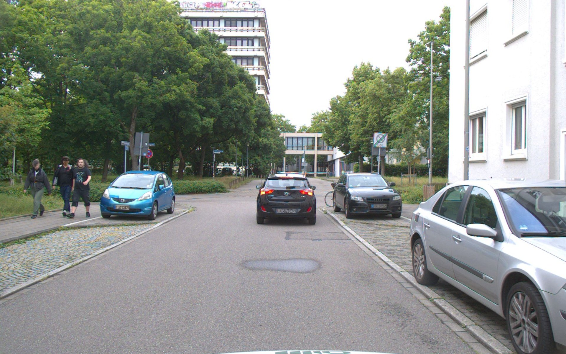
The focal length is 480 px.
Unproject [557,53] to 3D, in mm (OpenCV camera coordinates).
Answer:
(6354, -2707, 11227)

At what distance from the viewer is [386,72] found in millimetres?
51642

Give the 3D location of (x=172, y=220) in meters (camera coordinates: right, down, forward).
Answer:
(-3.86, 1.47, 15.92)

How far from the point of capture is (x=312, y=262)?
8186 millimetres

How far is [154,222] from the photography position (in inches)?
582

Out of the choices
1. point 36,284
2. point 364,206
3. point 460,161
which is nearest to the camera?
point 36,284

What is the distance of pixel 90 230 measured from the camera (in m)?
12.9

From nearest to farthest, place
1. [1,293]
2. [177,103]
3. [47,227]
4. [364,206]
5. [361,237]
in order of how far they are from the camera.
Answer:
1. [1,293]
2. [361,237]
3. [47,227]
4. [364,206]
5. [177,103]

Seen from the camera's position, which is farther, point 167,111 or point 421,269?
point 167,111

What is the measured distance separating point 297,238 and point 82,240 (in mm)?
4980

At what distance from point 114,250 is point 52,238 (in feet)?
7.77

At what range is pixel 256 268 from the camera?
760cm

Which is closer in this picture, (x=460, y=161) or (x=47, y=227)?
(x=47, y=227)

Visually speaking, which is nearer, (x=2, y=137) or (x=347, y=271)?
(x=347, y=271)

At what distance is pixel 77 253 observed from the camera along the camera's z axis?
954cm

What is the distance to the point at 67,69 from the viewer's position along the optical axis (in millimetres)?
34965

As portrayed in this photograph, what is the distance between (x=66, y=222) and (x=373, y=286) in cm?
1063

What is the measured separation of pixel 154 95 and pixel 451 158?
76.7 feet

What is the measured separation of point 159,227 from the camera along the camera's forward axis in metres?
13.9

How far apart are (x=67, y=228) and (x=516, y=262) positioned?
11703 millimetres

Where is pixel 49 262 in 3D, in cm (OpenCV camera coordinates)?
(-425, 150, 848)

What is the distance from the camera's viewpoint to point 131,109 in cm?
3461

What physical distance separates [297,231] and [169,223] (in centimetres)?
473
